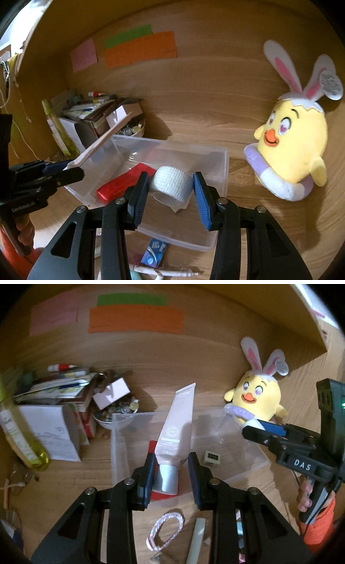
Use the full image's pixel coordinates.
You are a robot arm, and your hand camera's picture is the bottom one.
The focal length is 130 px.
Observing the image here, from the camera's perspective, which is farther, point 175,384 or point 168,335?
point 175,384

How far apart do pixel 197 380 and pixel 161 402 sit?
118 mm

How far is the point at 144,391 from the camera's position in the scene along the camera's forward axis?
332 millimetres

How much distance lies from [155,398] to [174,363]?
0.106m

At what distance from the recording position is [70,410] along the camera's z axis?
17.4cm

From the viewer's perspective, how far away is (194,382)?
354mm

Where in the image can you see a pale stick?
(197, 538)

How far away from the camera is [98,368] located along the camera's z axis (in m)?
0.251

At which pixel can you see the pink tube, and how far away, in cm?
(177, 427), 13.6 cm

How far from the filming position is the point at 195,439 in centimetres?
30.8

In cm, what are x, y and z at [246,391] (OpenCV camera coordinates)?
(20.3, -8.8, 31.8)

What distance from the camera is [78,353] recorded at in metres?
0.209

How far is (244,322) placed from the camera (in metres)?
0.247

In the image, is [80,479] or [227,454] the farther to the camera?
[227,454]

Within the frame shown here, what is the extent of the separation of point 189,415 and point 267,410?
27.2 centimetres

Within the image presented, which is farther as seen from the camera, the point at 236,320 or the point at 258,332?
the point at 258,332

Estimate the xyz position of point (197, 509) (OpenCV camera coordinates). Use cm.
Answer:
(4.2, 14.6, 18.6)

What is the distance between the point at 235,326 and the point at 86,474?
0.490m

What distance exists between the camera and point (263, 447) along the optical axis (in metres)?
0.318
